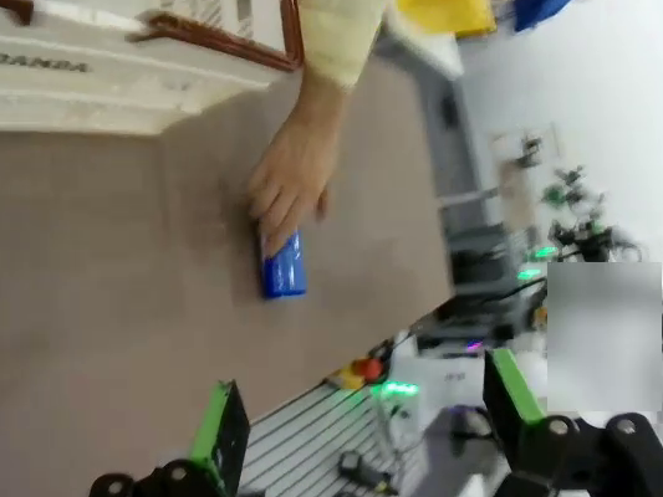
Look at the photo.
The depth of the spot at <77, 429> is 348 mm.
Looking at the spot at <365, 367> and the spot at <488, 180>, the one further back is the spot at <488, 180>.
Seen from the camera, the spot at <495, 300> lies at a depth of 2855 mm.
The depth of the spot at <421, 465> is 1178 mm.
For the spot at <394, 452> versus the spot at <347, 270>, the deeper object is the spot at <394, 452>.
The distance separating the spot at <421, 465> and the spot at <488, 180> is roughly 4044 mm.
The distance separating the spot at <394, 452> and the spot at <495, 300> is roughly 2061 mm.
